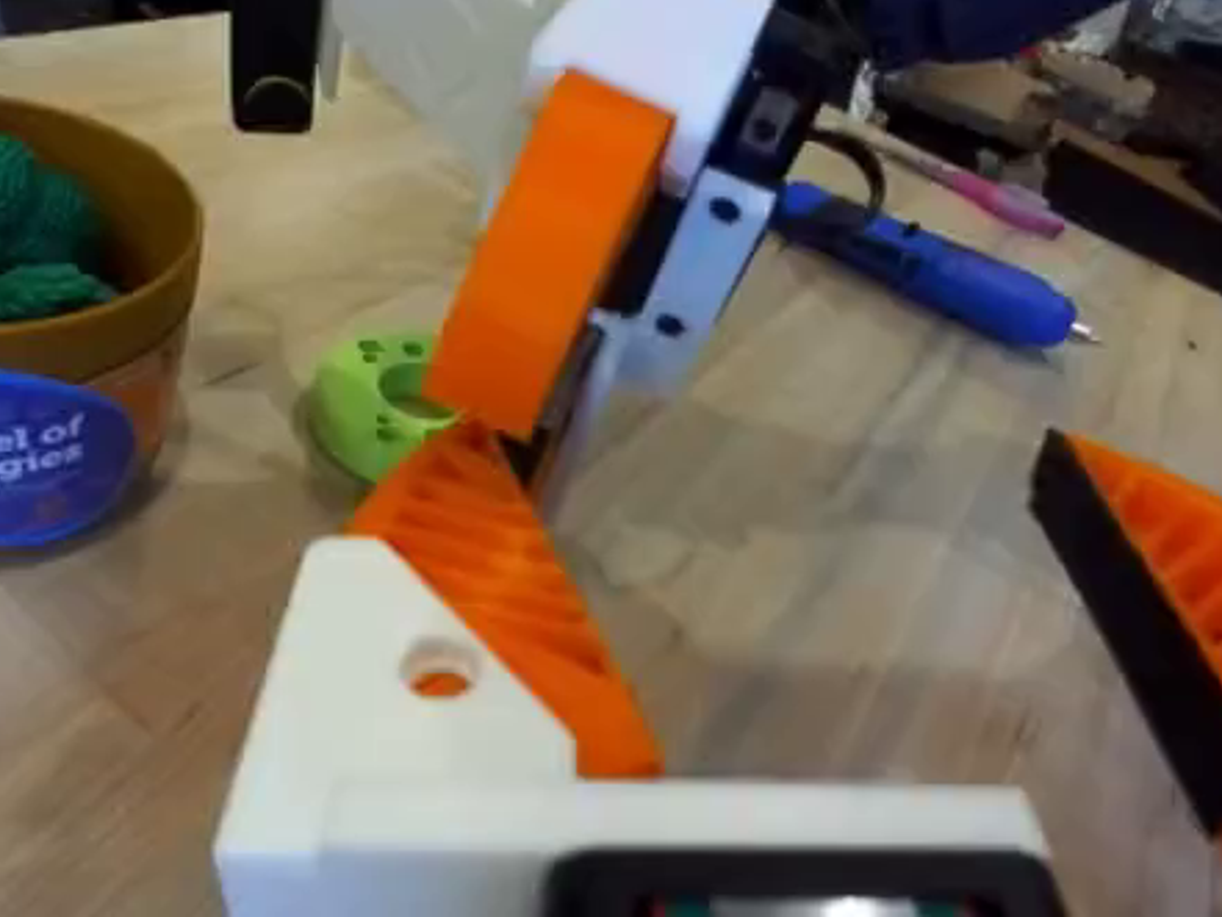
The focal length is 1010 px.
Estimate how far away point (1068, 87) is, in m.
1.903
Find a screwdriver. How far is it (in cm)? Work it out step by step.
Pixel: (937, 270)
Endpoints: (921, 304), (951, 242)
Apparent size = √((951 − 921)² + (304 − 242)²) = 69 px
Real size ≈ 4.3 cm
Distance from the camera = focal length × real size ÷ apparent size = 1010 × 4.3 ÷ 69 = 62.9 cm
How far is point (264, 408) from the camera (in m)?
0.410
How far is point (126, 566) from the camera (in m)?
0.331
